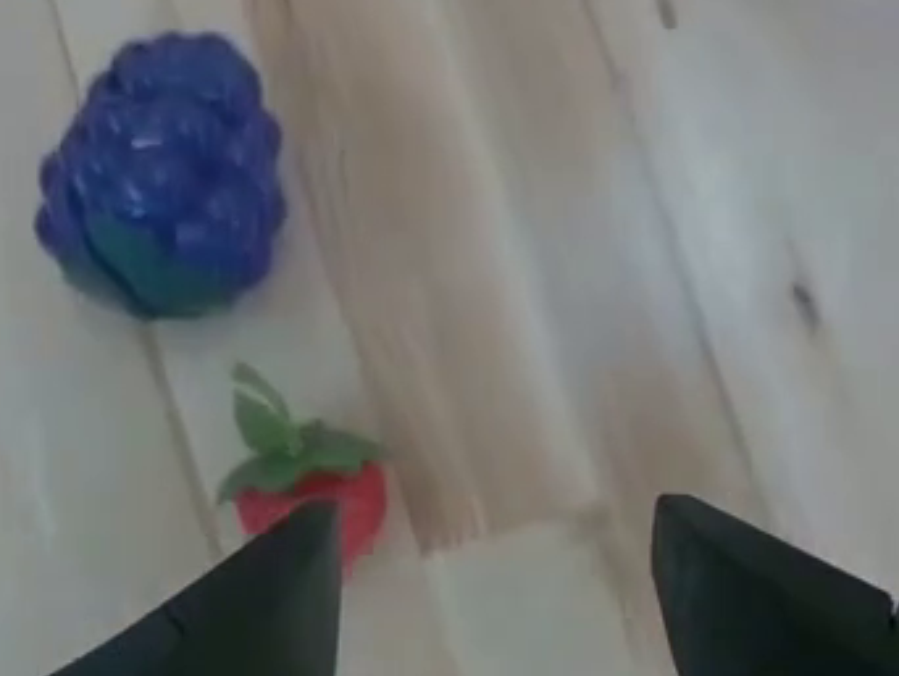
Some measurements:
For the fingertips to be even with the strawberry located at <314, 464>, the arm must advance 5.9 cm.
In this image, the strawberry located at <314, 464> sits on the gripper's left.
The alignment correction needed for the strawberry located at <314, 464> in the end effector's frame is 3.1 cm to the left and 2.0 cm down.
